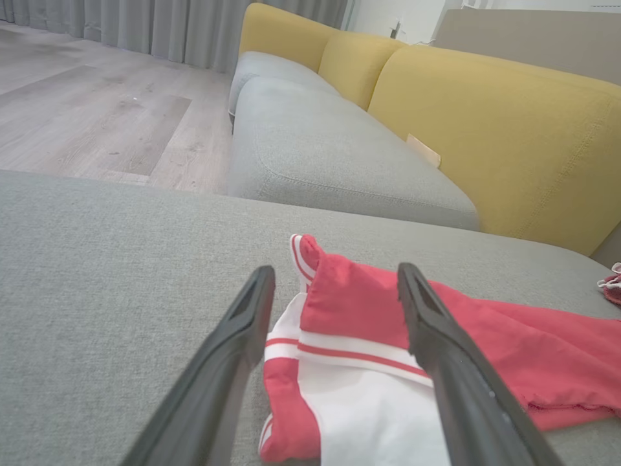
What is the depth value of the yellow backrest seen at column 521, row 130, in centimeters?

71.4 centimeters

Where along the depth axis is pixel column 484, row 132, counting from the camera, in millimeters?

823 millimeters

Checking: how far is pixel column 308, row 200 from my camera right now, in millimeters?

596 millimeters

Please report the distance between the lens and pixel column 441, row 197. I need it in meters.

0.695 meters

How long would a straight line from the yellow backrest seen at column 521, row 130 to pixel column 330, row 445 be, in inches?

32.5 inches

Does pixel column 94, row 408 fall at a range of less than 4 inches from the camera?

no

